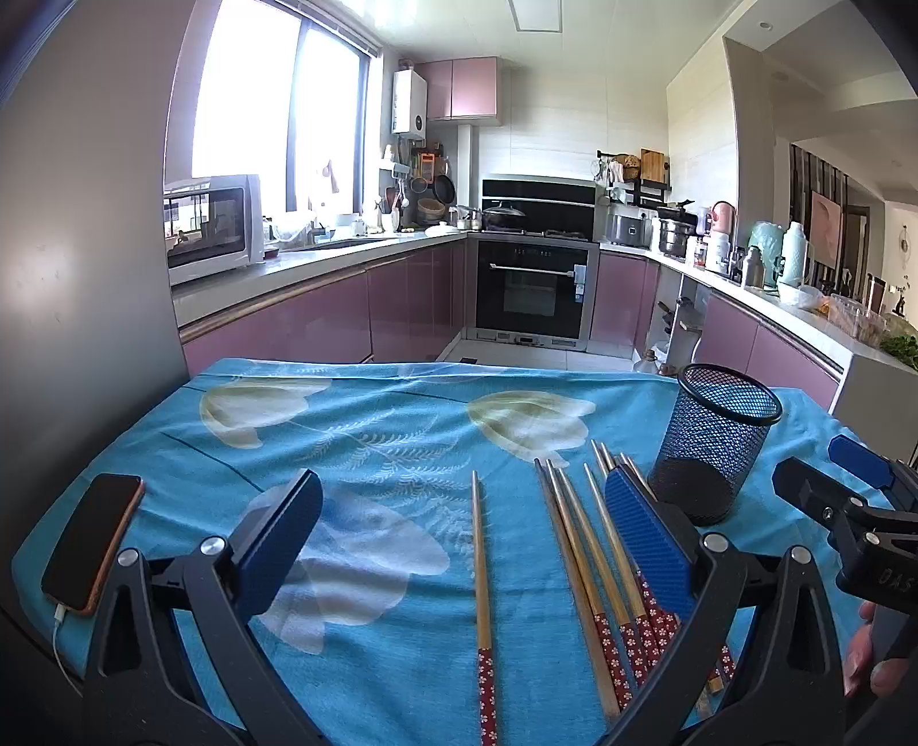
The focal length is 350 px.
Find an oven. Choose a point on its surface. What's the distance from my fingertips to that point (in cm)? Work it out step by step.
Where the fingertips would meet: pixel (461, 462), depth ≈ 13.1 cm
Oven: pixel (537, 286), depth ≈ 220.5 cm
Forward = object depth - fingertip depth = 220.5 - 13.1 = 207.4 cm
Right of the fingertips ≈ 48.4 cm
Down from the fingertips ≈ -57.8 cm
Straight-line distance = sqrt(forward^2 + right^2 + down^2) = sqrt(207.4^2 + 48.4^2 + (-57.8)^2) = 220.7 cm
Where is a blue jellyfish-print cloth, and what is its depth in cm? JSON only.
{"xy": [368, 628], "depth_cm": 13.7}
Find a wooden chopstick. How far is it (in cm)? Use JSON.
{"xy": [594, 646], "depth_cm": 12.6}
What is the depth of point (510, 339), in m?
2.394
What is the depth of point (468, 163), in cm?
233.8
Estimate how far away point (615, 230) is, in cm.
207.5
